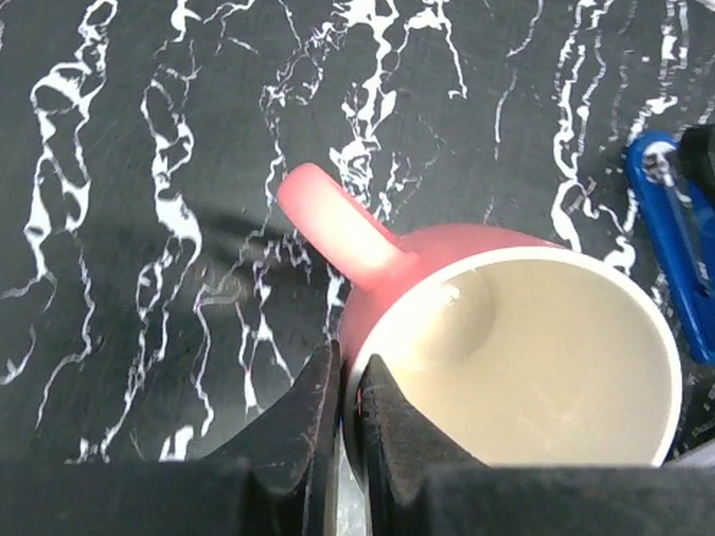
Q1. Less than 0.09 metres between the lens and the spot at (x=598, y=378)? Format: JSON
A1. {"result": false}

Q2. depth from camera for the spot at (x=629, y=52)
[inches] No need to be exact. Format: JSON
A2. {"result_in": 14}

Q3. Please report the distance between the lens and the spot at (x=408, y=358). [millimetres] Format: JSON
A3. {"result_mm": 182}

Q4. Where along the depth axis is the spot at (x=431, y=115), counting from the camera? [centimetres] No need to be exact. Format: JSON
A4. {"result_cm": 32}

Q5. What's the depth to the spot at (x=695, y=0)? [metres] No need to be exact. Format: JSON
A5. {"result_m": 0.37}

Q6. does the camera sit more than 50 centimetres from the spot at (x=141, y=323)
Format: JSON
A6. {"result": false}

